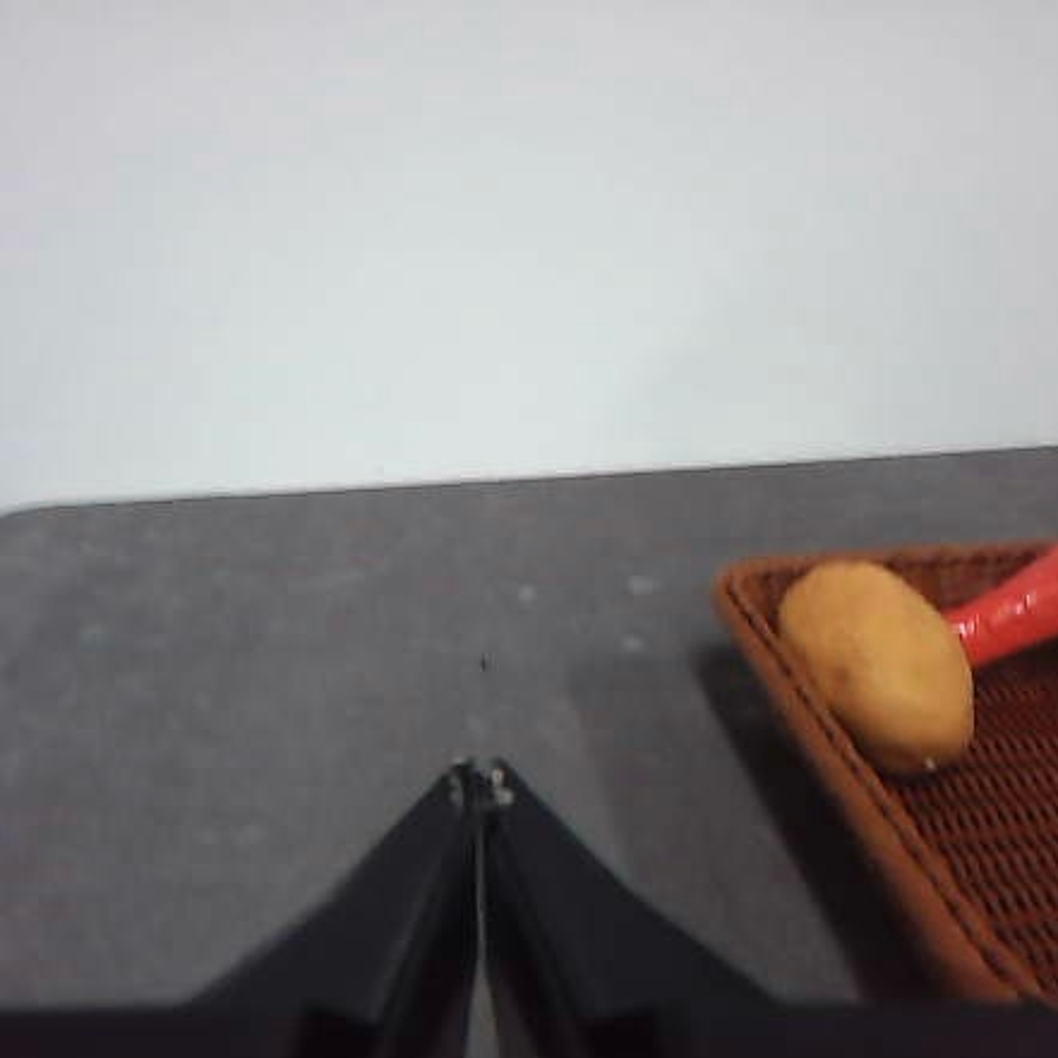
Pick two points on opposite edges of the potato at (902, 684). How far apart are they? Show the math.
Physical span ≈ 8.8 cm
Edge pixels: (813, 569), (957, 754)
Span in the image = sqrt((957 - 813)^2 + (754 - 569)^2) = 234 px
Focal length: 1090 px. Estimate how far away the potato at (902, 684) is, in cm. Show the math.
Depth = focal length * physical span / span in the image = 1090 * 8.8 / 234 = 41.0 cm
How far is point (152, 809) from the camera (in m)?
0.430
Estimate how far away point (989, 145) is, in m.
0.706
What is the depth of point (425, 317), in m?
0.721
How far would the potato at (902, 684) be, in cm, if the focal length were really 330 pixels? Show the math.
Depth = focal length * physical span / span in the image = 330 * 8.8 / 234 = 12.4 cm
